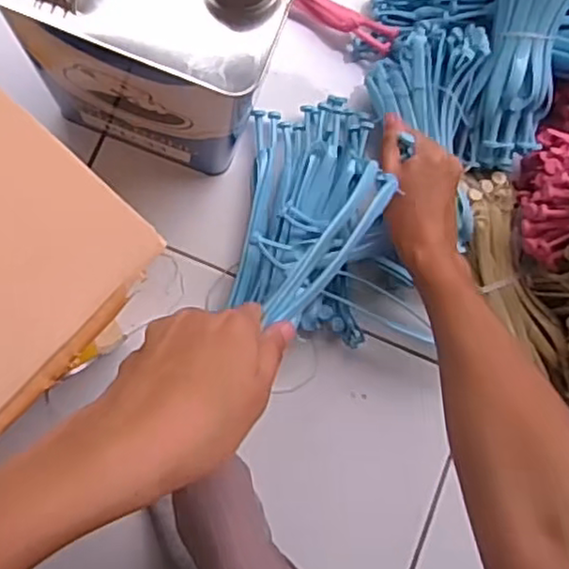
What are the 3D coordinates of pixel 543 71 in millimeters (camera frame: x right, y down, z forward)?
(210, -176, 548)

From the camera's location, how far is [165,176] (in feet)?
1.947

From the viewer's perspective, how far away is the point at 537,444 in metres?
0.353

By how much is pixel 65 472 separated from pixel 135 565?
37.2 cm

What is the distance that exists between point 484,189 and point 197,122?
276mm

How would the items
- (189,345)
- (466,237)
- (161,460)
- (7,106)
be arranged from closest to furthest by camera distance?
1. (161,460)
2. (189,345)
3. (7,106)
4. (466,237)

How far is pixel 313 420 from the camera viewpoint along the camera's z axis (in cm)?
60.4

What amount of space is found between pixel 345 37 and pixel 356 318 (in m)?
0.261

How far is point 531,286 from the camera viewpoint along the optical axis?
59.0 centimetres

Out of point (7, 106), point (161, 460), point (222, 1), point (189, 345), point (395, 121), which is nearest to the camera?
point (161, 460)

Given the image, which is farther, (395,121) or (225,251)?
(225,251)

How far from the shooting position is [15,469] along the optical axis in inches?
9.51

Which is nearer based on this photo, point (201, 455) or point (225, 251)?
point (201, 455)

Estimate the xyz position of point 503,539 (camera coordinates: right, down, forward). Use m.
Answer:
(0.100, 0.116, 0.340)

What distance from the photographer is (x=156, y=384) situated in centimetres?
27.1

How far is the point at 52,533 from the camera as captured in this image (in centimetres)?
22.6

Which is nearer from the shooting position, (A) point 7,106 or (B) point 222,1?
(A) point 7,106

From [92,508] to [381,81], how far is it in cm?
45.3

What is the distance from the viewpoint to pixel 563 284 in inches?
22.30

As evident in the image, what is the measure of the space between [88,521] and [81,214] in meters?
0.161

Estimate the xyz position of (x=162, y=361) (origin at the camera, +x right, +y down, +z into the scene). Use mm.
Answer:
(-52, 32, 283)

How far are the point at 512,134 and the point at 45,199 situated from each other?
1.327ft

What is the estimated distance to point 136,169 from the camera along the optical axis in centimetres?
58.9
